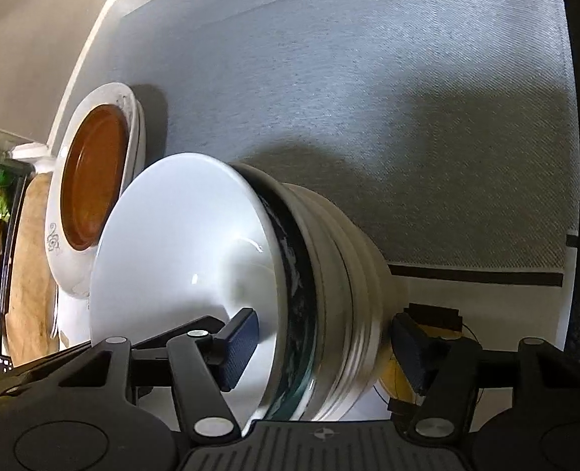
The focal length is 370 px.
[INFO] depth reading for the point at x=531, y=116: 5.5in
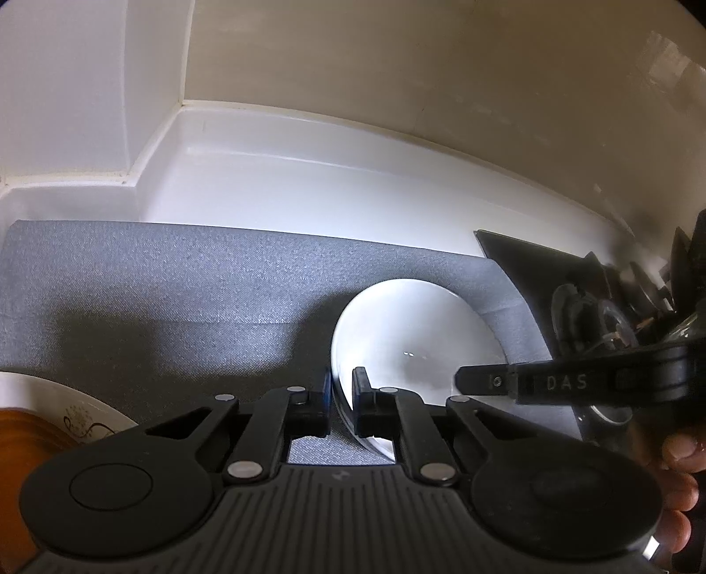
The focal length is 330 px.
[INFO] depth reading for the point at x=243, y=361: 7.9in
